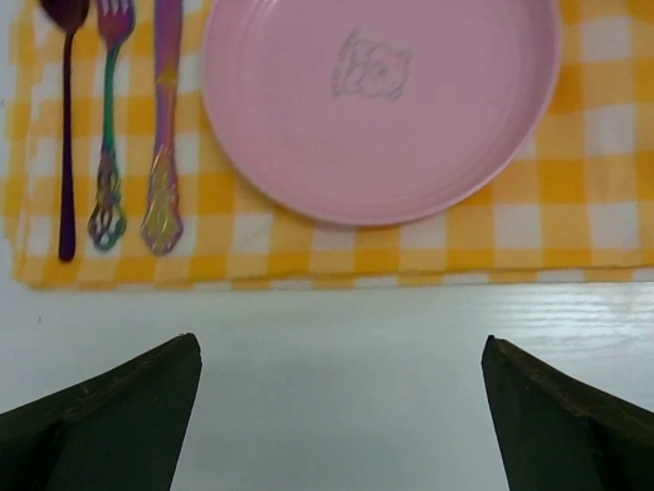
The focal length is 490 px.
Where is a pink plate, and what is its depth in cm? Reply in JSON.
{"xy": [370, 103], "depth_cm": 29.1}
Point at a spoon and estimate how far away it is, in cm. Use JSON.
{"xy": [71, 18], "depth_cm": 32.4}
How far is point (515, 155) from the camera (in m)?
0.257
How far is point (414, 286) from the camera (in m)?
0.285
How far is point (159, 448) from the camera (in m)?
0.118
